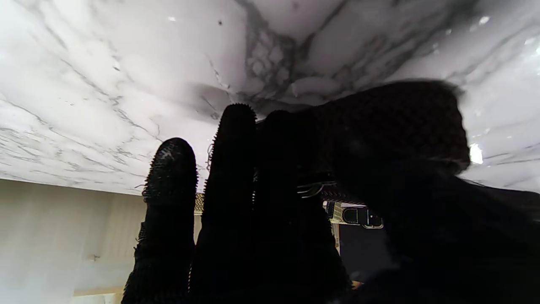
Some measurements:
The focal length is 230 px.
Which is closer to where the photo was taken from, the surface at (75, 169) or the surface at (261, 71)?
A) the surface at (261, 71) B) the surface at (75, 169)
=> A
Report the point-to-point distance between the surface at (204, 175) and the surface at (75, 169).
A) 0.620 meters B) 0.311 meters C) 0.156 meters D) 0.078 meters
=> C
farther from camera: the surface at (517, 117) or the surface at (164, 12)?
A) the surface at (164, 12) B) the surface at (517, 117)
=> B
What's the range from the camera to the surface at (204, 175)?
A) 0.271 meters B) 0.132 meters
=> A
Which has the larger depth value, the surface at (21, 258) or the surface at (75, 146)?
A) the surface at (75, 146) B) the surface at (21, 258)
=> B
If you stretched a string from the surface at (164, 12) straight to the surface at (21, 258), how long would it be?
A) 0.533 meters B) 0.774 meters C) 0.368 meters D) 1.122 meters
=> A
